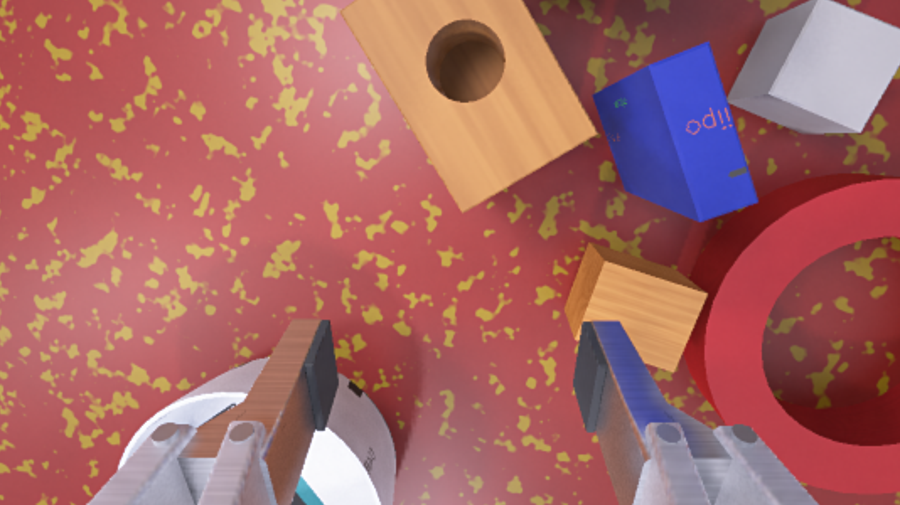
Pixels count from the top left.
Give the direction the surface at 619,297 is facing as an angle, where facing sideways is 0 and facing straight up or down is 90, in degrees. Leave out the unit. 90
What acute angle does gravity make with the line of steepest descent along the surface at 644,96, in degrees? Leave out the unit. 0
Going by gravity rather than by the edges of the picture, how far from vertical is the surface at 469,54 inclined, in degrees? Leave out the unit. 90
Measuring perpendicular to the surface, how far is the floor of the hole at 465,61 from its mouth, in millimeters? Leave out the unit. 27
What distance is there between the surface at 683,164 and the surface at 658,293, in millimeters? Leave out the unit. 63
